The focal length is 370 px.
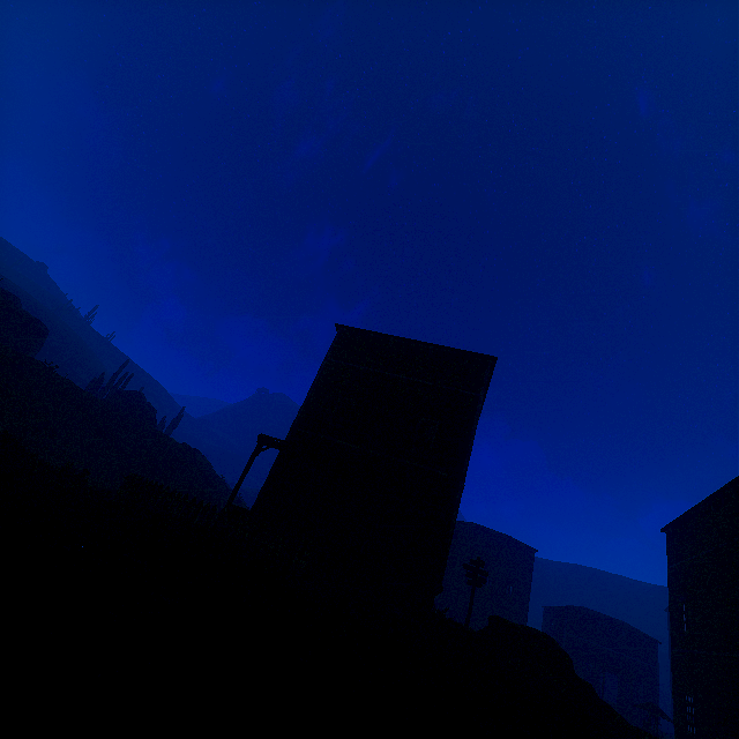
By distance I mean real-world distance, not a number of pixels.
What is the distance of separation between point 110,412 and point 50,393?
5.86m

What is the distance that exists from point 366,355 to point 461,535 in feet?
93.8

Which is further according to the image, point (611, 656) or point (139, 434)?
point (611, 656)

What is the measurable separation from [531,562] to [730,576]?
25.5m

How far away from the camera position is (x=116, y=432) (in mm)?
27797

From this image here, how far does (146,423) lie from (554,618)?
47007mm

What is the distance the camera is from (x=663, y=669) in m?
52.2

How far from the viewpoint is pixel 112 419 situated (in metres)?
28.5

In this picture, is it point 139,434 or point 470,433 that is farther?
point 139,434

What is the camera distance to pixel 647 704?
2403 centimetres

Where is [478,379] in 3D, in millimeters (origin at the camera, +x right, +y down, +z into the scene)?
(5154, 464, 17453)

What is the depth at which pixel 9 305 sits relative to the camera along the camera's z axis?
99.0 feet

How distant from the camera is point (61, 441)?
22.5m

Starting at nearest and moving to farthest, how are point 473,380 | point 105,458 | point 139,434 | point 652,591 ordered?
point 473,380 < point 105,458 < point 139,434 < point 652,591

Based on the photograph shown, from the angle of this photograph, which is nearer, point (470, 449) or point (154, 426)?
point (470, 449)

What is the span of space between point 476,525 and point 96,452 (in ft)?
116

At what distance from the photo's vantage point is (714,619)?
15.8m

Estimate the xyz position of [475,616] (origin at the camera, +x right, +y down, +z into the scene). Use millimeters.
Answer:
(10115, 23602, 35375)

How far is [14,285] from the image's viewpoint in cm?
4984

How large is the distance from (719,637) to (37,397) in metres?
36.3

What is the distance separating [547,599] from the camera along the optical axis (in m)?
74.2

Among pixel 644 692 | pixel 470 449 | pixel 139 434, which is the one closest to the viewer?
pixel 470 449

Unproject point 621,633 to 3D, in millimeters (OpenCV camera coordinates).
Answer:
(24347, 25461, 35656)
